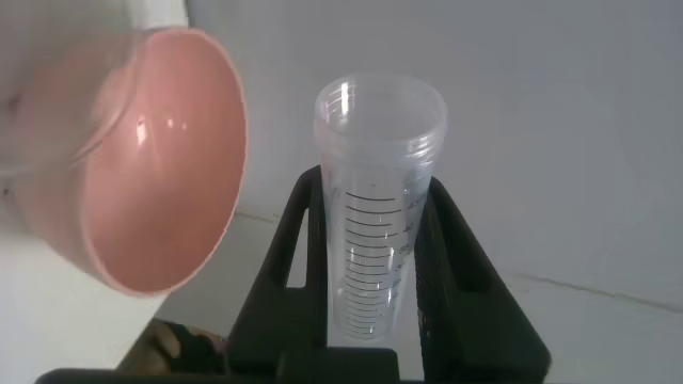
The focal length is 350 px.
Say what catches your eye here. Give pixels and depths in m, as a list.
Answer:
- pink bowl (160, 170): 0.240 m

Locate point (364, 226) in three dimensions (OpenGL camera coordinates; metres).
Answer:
(0.008, -0.010, -0.110)

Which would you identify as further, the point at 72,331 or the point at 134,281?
the point at 72,331

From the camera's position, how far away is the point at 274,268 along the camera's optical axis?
0.274ft

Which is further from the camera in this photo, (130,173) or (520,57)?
(520,57)

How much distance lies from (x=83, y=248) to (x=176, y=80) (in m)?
0.118

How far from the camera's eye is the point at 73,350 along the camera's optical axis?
237 millimetres

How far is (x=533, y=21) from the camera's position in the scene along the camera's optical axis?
237 millimetres

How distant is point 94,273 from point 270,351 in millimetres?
129

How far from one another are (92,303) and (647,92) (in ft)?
1.405

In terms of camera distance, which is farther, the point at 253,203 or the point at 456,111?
the point at 253,203

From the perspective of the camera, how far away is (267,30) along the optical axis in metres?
0.276

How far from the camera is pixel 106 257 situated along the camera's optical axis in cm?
19.6

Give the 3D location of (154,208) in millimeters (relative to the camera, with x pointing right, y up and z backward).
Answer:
(-128, -9, -239)

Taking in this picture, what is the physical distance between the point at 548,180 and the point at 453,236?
27.2 centimetres

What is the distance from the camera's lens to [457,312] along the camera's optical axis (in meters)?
0.072

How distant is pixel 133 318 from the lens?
0.292m

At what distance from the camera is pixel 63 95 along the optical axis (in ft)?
0.463
